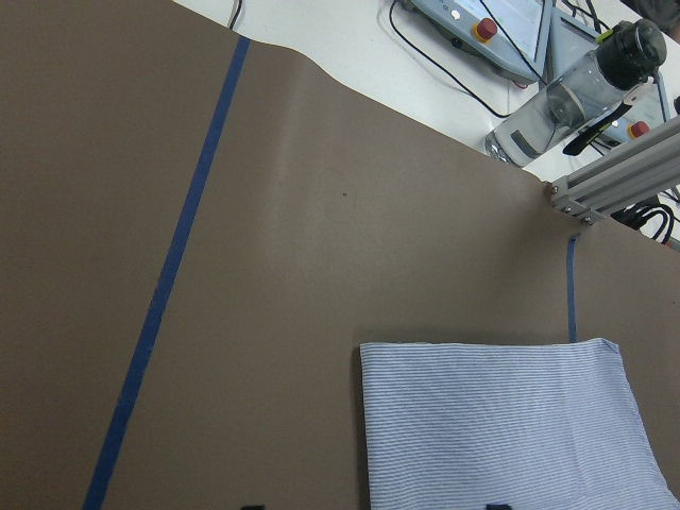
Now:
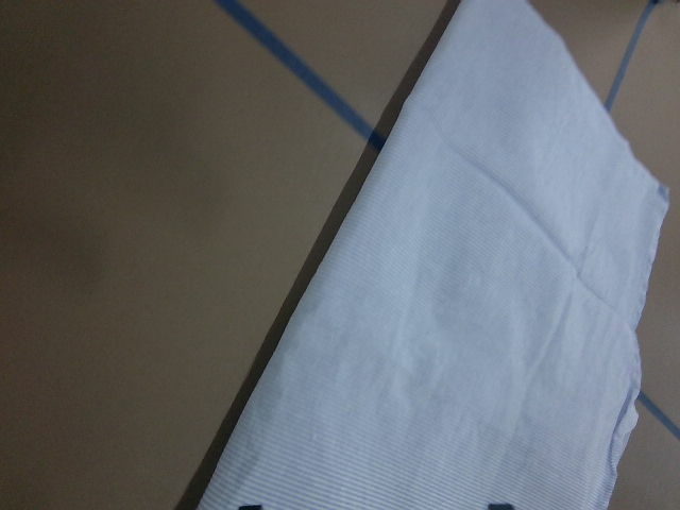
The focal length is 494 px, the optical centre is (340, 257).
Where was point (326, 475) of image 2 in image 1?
out of view
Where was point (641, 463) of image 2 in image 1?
out of view
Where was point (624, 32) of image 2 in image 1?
[556, 284]
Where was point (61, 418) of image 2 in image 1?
out of view
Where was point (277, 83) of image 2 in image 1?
out of view
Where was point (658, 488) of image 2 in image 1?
out of view
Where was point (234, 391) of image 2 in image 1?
out of view
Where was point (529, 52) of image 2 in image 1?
[486, 381]
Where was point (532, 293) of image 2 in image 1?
out of view
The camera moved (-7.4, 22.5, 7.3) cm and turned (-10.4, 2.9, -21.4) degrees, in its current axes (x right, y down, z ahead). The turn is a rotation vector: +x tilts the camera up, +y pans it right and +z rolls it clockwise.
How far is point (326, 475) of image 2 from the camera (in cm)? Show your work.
Match in image 1: out of view, so can't triangulate
Depth: about 28.6 cm
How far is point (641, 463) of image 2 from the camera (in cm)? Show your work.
Match in image 1: out of view, so can't triangulate
Depth: about 49.7 cm
